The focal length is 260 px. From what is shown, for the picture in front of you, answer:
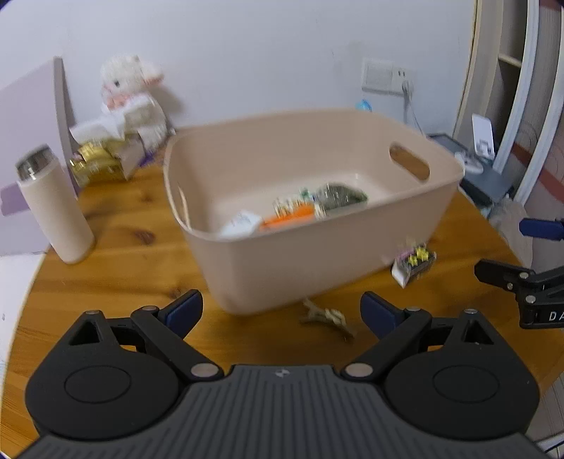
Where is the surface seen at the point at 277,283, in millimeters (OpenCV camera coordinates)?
(-4, 41, 204)

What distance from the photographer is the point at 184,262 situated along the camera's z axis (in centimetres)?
28.7

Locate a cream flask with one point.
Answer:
[53, 208]

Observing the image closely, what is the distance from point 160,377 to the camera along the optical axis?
0.175 feet

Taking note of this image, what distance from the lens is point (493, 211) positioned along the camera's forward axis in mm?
485

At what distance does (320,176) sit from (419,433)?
0.381 metres

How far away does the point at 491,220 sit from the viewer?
0.459m

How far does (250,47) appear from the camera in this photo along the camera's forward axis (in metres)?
0.498

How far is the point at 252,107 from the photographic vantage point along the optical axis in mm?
605

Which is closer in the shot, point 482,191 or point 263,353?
point 263,353

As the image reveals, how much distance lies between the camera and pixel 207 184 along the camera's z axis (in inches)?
13.05

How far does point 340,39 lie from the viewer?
20.05 inches

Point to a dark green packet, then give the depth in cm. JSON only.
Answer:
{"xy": [340, 196], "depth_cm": 33.9}

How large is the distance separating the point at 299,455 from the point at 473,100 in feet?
3.261

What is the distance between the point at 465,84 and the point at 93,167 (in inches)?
41.05

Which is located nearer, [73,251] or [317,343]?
[317,343]

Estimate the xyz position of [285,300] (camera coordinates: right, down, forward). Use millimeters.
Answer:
(3, 63, 234)

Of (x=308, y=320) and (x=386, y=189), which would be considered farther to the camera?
(x=386, y=189)

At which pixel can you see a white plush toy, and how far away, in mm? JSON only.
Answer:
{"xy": [130, 99], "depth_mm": 424}

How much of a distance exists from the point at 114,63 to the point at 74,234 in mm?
377
